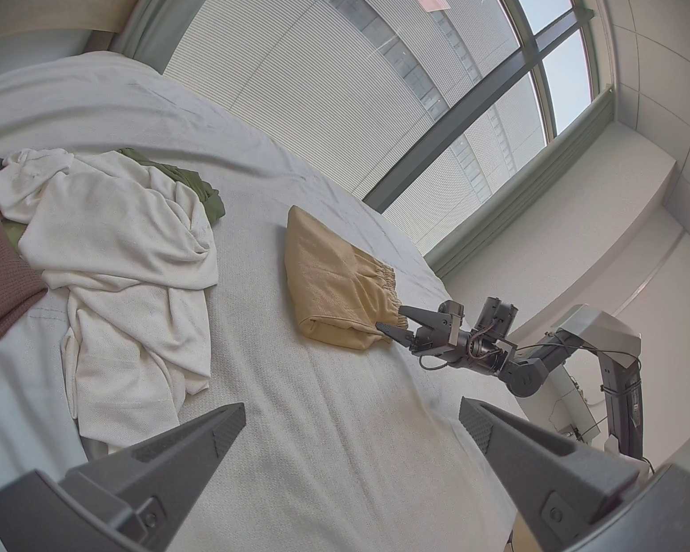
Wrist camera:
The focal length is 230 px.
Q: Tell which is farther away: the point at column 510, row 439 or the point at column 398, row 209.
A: point at column 398, row 209
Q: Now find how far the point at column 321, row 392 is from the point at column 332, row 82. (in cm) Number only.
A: 128.8
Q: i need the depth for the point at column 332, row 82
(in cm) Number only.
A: 93.8
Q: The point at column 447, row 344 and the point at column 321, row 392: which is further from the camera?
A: point at column 447, row 344
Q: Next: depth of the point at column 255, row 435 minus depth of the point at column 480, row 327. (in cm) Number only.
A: -17.4
